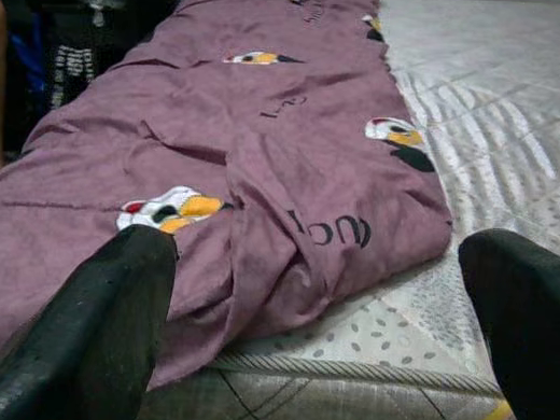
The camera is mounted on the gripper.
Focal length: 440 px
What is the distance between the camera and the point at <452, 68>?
826 millimeters
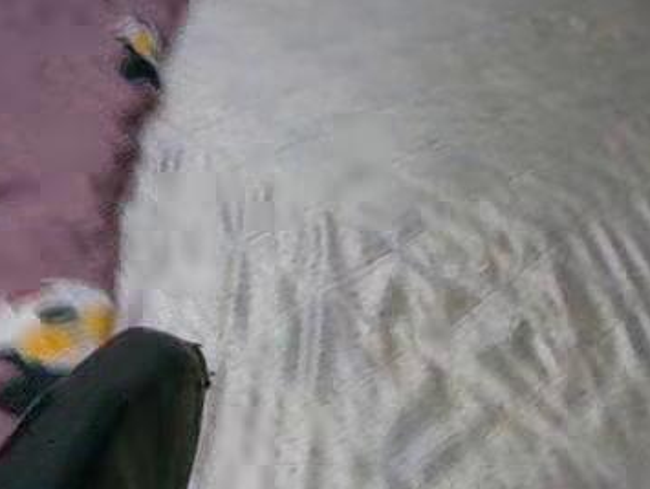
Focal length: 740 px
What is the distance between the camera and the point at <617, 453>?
488 millimeters
